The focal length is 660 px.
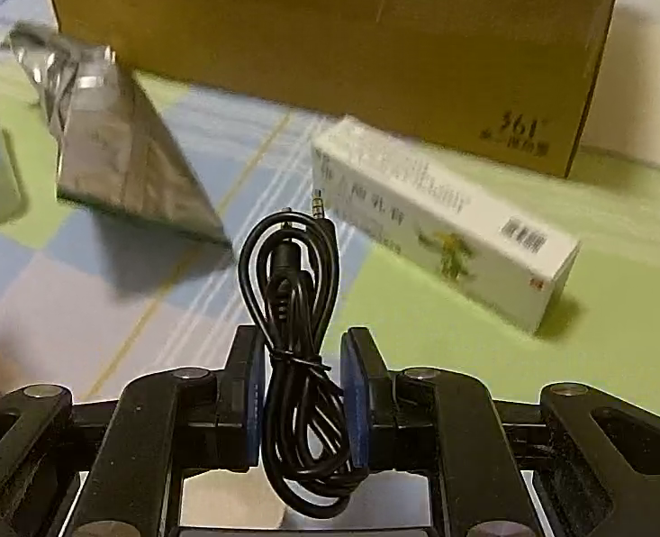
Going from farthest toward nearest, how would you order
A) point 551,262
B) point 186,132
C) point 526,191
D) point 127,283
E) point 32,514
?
point 186,132
point 526,191
point 127,283
point 551,262
point 32,514

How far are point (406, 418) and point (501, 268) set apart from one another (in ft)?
0.585

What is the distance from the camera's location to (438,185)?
0.929 feet

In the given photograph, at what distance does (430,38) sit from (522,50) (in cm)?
4.5

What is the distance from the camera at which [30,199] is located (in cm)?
32.9

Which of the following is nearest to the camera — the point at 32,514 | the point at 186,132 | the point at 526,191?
the point at 32,514

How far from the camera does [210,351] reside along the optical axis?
274mm

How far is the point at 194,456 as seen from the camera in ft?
0.301

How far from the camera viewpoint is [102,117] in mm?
288

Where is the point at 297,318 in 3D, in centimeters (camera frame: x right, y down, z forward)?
(-0.7, 1.1, 14.8)

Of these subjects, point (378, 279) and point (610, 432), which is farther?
point (378, 279)

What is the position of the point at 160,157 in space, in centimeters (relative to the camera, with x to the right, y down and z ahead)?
(-7.6, -4.9, 29.2)

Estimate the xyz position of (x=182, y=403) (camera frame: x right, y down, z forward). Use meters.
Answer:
(-0.020, 0.019, 0.091)

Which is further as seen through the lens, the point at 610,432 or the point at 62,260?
the point at 62,260

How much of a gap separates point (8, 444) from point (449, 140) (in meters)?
0.309

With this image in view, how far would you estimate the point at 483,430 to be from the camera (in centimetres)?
8.3

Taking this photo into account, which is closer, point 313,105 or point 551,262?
point 551,262

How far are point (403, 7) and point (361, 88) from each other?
0.059 metres

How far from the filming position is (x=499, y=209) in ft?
0.895

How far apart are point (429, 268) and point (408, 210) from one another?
30 millimetres

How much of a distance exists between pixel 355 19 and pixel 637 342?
203 millimetres

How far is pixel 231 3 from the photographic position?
1.104 feet

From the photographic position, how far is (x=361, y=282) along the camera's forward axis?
0.299 m
